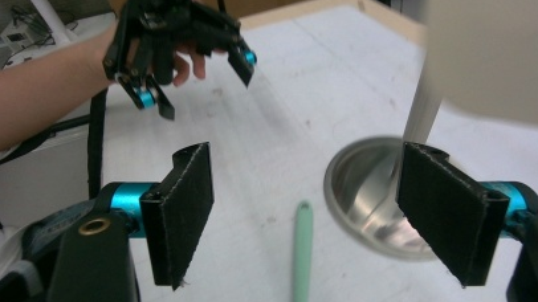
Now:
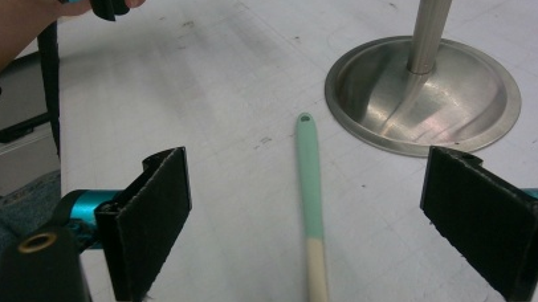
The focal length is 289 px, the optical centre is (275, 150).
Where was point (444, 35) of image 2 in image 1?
[429, 139]
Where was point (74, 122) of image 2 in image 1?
[116, 174]
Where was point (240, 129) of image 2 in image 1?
[252, 205]
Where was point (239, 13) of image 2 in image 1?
[262, 88]
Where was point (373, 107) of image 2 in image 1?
[360, 200]
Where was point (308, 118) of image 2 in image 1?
[307, 205]
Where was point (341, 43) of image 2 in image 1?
[344, 133]
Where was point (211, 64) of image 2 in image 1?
[233, 136]
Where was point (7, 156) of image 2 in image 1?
[29, 156]
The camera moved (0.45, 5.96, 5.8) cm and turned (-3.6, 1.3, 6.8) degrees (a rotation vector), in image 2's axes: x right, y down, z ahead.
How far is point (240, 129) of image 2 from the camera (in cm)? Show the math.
Match in image 1: (252, 205)
Lens distortion: small
Without the rotation = (252, 205) rotated by (3.6, -1.3, -6.8) degrees = (251, 189)
Disparity in y = 189 − 129 = 60 px
Pixels from centre = 189 − 150 = 39 px
Depth = (focal length × move down − pixels from centre × move ahead) ÷ disparity = (289 × 5.96 − 39 × 5.8) ÷ 60 = (1722.44 − 226.2) ÷ 60 = 1496.24 ÷ 60 = 24.9 cm
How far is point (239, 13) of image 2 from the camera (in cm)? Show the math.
Match in image 1: (262, 88)
Lens distortion: small
Without the rotation = (262, 88) rotated by (3.6, -1.3, -6.8) degrees = (247, 71)
Disparity in y = 71 − 13 = 58 px
Pixels from centre = 71 − 150 = -79 px
Depth = (focal length × move down − pixels from centre × move ahead) ÷ disparity = (289 × 5.96 − (-79) × 5.8) ÷ 58 = (1722.44 − (-458.2)) ÷ 58 = 2180.64 ÷ 58 = 37.6 cm
